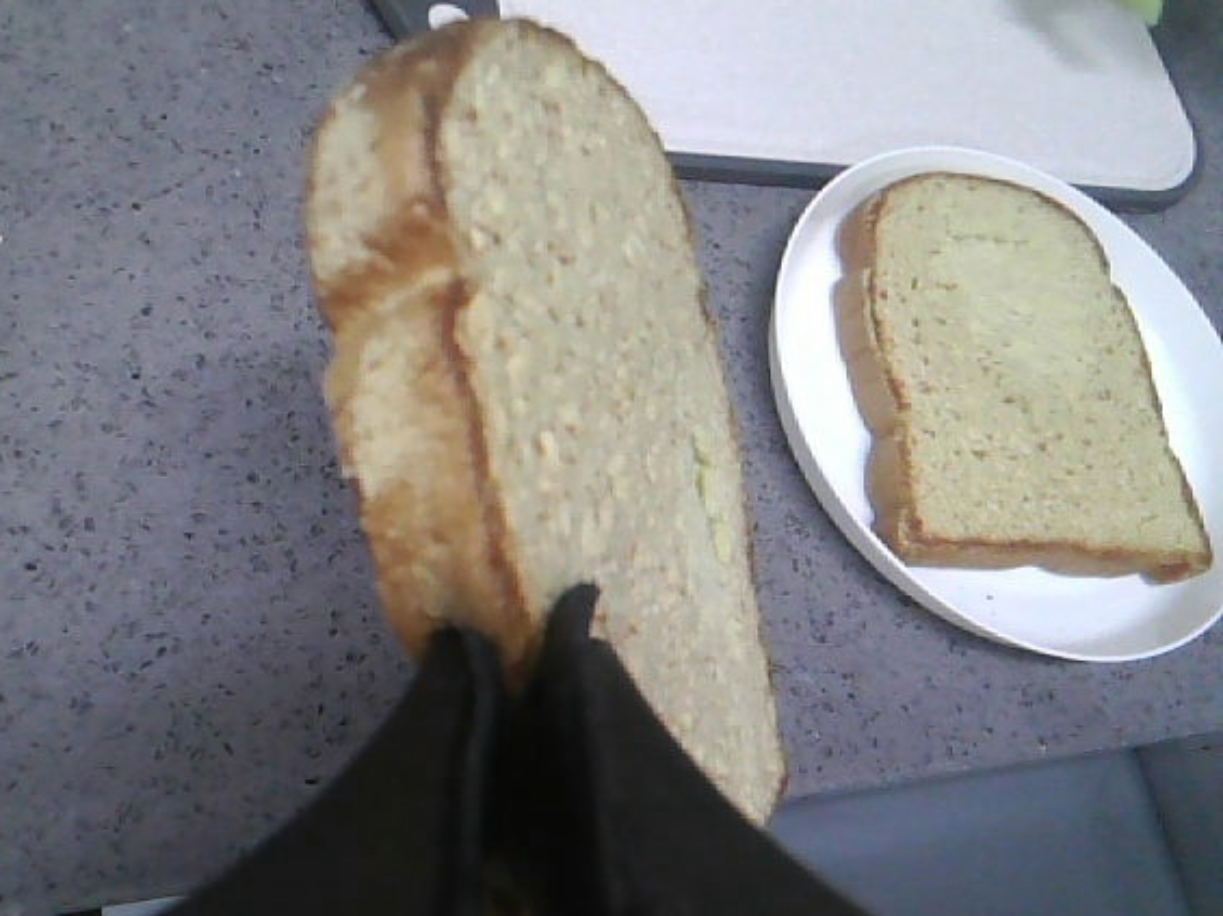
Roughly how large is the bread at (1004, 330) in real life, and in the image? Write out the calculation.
Actual size: about 13.8 cm
Opposite edges: (977, 178), (1048, 567)
Size in the image = sqrt((1048 - 977)^2 + (567 - 178)^2) = 395 px
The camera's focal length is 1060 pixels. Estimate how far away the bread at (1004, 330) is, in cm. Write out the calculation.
Depth = focal length * actual size / size in the image = 1060 * 13.8 / 395 = 37.0 cm
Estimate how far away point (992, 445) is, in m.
0.328
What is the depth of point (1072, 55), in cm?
44.5
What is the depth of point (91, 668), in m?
0.248
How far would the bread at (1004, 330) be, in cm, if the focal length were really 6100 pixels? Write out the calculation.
Depth = focal length * actual size / size in the image = 6100 * 13.8 / 395 = 213.1 cm
